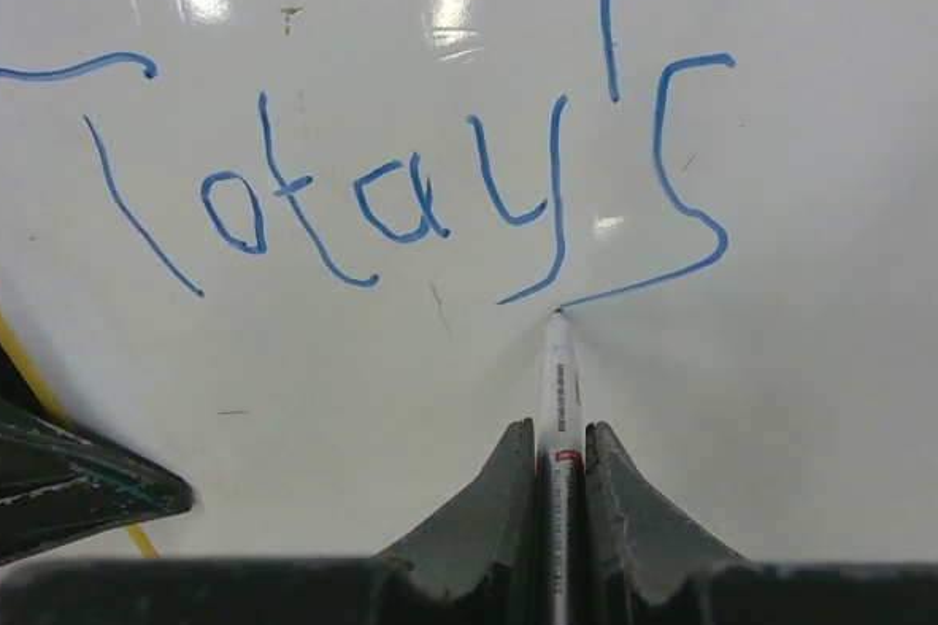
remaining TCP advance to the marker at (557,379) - 21 millimetres
